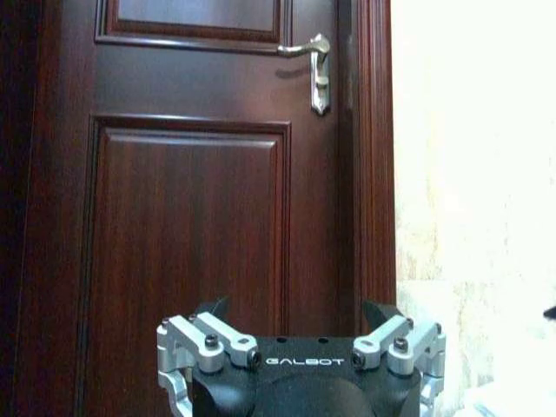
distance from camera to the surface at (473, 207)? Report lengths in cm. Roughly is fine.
approximately 55cm

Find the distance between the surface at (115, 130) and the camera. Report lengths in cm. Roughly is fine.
approximately 59cm

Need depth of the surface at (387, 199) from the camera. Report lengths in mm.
approximately 515mm

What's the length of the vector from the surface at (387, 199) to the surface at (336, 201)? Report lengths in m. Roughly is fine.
approximately 0.13m

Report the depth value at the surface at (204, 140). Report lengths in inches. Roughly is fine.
approximately 24in

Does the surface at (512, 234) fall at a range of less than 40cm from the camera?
no

